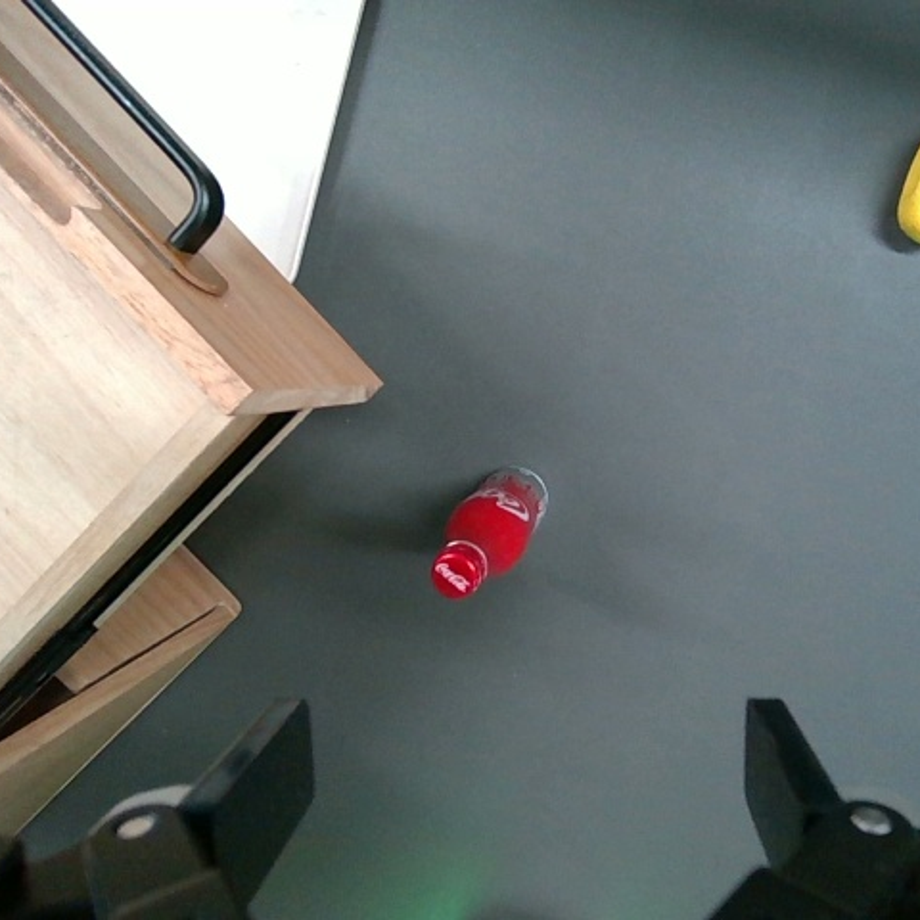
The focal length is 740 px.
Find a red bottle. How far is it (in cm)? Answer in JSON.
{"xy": [491, 526], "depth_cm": 45.7}
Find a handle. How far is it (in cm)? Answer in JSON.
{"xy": [206, 211], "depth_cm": 29.1}
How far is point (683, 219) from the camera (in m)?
0.54
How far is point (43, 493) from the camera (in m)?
0.40
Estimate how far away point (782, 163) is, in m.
0.53
